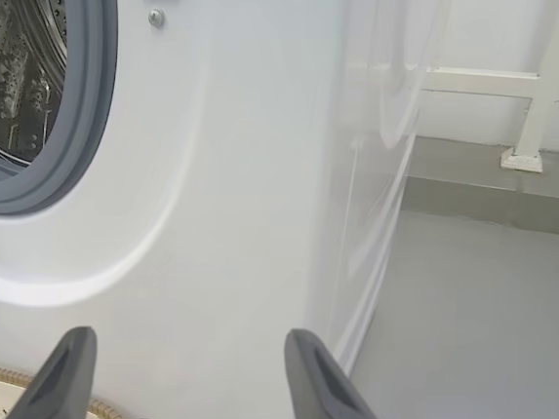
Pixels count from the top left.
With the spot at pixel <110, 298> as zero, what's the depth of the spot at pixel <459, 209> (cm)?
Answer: 71.2 cm
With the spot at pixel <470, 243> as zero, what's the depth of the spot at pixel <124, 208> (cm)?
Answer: -64.6 cm
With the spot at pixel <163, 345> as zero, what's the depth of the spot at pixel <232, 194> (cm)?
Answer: -7.1 cm
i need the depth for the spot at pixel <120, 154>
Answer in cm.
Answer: 30.4 cm
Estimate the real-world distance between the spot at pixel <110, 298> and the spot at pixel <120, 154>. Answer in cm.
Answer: 10.6 cm
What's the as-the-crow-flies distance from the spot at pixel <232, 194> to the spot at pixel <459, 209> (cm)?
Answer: 86.4 cm
